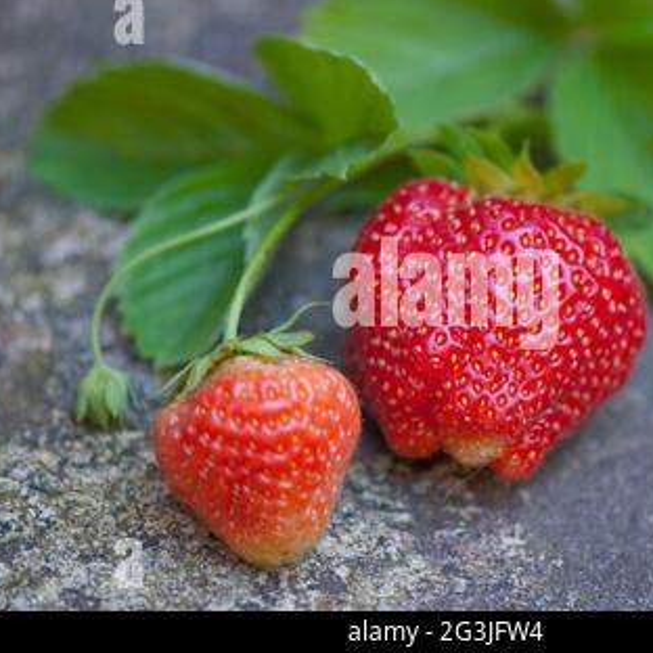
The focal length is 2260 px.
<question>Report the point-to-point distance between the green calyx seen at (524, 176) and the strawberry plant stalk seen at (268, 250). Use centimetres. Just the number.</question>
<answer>3.8</answer>
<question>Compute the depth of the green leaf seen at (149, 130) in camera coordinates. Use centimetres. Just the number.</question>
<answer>33.5</answer>
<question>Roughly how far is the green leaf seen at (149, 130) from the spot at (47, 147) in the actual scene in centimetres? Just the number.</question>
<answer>1.8</answer>
